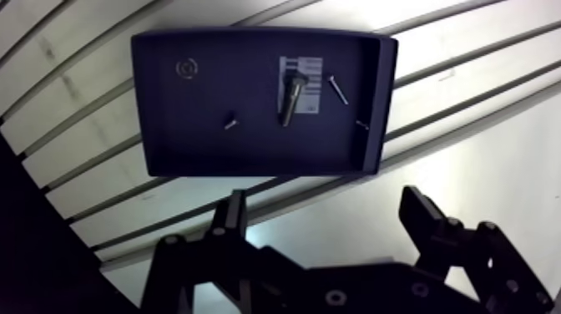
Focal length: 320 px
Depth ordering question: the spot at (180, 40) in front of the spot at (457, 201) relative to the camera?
Yep

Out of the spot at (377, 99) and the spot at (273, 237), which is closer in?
The spot at (377, 99)

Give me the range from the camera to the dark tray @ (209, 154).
296 mm

